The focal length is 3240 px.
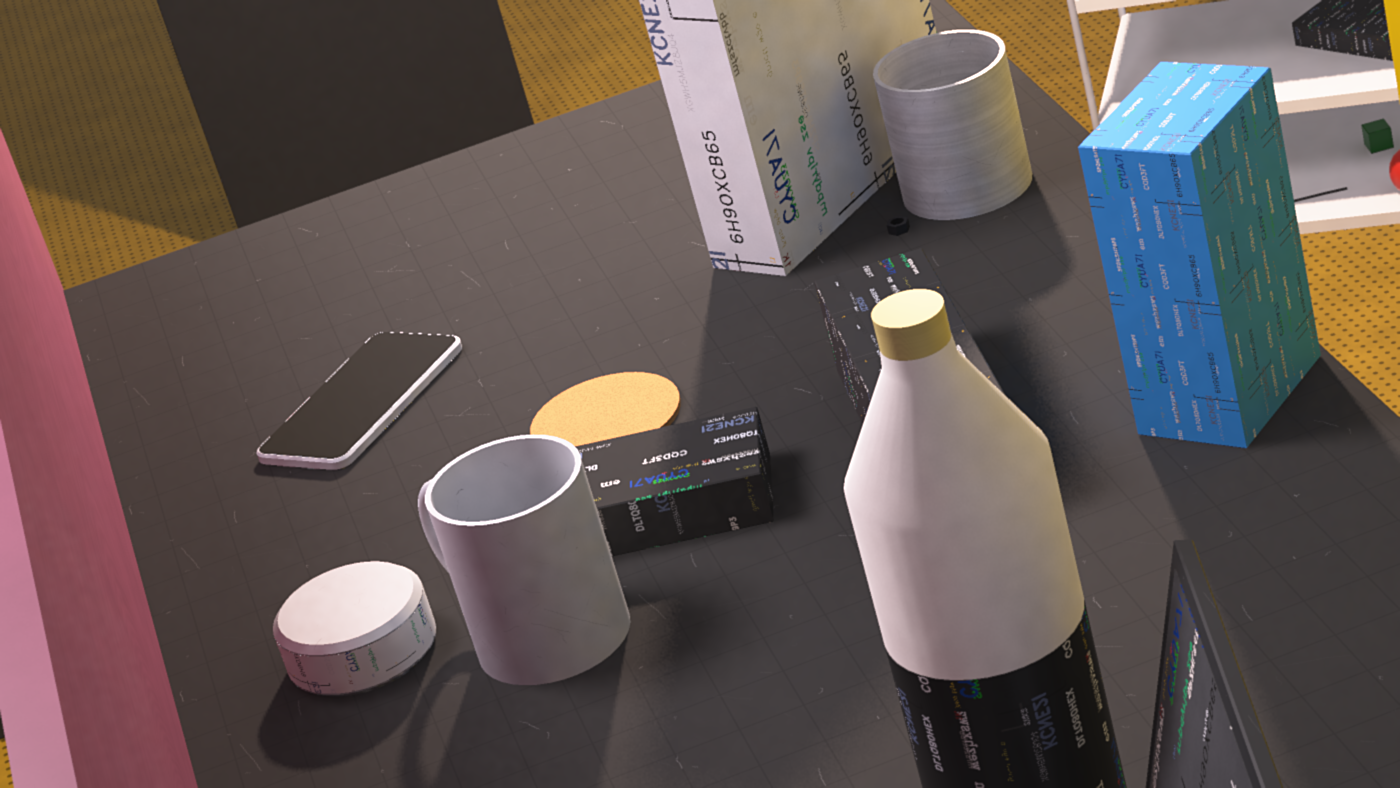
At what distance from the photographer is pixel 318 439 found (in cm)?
199.3

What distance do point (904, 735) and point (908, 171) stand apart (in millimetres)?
552

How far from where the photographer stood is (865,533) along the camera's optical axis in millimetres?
1346

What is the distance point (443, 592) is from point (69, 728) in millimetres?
729

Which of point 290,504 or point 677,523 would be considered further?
point 290,504

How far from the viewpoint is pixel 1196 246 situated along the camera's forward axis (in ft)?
5.534

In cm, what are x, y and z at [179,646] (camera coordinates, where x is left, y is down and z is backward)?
(29.6, 14.3, -183.9)

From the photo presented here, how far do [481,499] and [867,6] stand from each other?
0.506 meters

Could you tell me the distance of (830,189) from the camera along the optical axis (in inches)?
81.55

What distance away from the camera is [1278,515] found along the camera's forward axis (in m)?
1.683

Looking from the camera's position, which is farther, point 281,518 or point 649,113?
point 649,113

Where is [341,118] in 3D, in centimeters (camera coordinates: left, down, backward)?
(49.0, -37.6, -442.0)

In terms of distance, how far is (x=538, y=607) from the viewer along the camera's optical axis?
5.550ft

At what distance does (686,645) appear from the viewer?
171.4cm

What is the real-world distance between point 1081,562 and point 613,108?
2.464 ft

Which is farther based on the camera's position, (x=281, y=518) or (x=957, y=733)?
(x=281, y=518)

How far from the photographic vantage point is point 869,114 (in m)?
2.097
